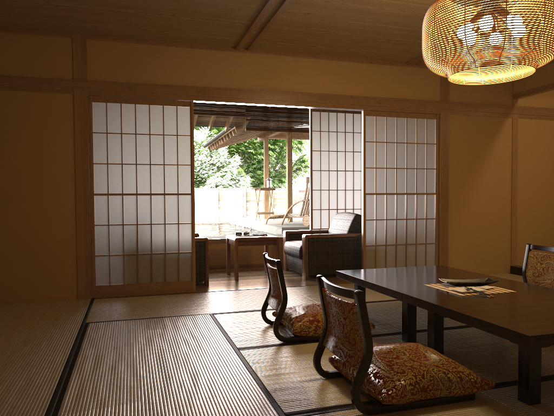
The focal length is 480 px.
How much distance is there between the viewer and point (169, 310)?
13.5 ft

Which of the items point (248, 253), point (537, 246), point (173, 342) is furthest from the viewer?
point (248, 253)

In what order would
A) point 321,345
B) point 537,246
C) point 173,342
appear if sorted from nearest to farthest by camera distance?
point 321,345 → point 173,342 → point 537,246

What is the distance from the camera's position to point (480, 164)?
5851 millimetres

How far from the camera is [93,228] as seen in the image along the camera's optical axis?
4.60 m

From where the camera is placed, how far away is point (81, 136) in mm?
4522

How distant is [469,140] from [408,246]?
3426mm

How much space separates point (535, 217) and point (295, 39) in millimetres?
3849

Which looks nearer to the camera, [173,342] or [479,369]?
[479,369]

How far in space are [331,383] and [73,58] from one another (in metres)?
3.78

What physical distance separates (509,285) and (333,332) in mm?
1517

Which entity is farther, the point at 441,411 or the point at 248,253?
the point at 248,253

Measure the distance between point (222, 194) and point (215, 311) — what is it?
29.2 feet

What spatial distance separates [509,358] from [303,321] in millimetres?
1244

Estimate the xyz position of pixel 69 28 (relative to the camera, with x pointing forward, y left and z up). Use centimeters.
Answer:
(435, 188, 171)

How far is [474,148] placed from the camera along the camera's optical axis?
582 centimetres

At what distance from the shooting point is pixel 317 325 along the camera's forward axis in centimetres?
315

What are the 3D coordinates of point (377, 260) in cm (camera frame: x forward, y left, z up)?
(828, -174, -74)

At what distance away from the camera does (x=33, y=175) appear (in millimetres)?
4420

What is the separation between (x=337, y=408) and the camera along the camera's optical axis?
7.07ft

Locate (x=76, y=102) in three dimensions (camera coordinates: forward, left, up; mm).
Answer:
(4496, 1884, 1076)

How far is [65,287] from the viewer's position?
4530mm

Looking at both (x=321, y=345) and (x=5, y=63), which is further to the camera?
(x=5, y=63)
